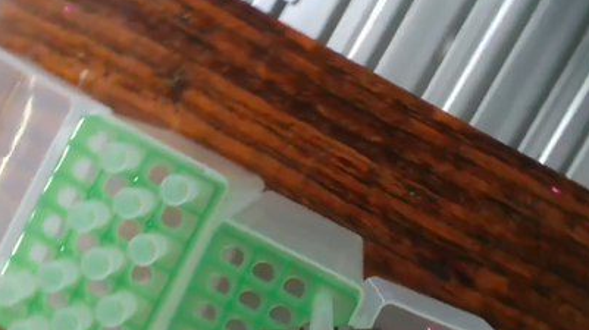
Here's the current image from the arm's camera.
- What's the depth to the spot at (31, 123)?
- The spot at (31, 123) has a depth from the camera of 458 millimetres.
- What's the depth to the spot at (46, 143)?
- The spot at (46, 143) has a depth from the camera of 479 millimetres.
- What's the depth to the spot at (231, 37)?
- The spot at (231, 37) has a depth from the camera of 477 millimetres.
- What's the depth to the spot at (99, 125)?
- The spot at (99, 125) has a depth from the camera of 353 millimetres.
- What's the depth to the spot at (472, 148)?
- The spot at (472, 148) has a depth from the camera of 468 millimetres.
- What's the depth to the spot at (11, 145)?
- The spot at (11, 145) has a depth from the camera of 452 millimetres.
